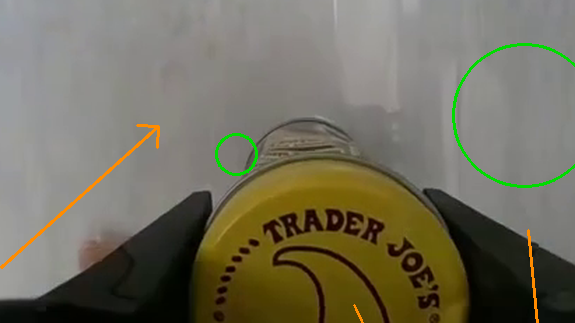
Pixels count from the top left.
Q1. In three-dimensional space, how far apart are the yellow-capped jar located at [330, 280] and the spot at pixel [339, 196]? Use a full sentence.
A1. Between the yellow-capped jar located at [330, 280] and the spot at pixel [339, 196], the distance is 1.3 cm.

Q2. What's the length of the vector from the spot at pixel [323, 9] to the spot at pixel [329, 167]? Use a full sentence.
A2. From the spot at pixel [323, 9] to the spot at pixel [329, 167] it is 11.4 cm.

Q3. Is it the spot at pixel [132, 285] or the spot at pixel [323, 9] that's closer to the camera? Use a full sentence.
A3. When the spot at pixel [132, 285] and the spot at pixel [323, 9] are compared by distance to the camera, the closer is the spot at pixel [132, 285].

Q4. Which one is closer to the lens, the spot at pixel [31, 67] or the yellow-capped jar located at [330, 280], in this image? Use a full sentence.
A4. Between the yellow-capped jar located at [330, 280] and the spot at pixel [31, 67], the nearer to the camera turns out to be the yellow-capped jar located at [330, 280].

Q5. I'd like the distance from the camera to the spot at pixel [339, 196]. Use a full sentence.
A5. Measured from the camera, the spot at pixel [339, 196] is 7.0 cm away.

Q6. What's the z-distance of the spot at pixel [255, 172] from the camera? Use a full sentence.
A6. In camera coordinates, the spot at pixel [255, 172] has a depth of 7.7 cm.

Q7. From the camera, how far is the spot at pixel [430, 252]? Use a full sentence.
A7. Relative to the camera, the spot at pixel [430, 252] sits at a depth of 7.2 cm.

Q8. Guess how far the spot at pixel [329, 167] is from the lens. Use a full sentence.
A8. In camera coordinates, the spot at pixel [329, 167] has a depth of 7.2 cm.

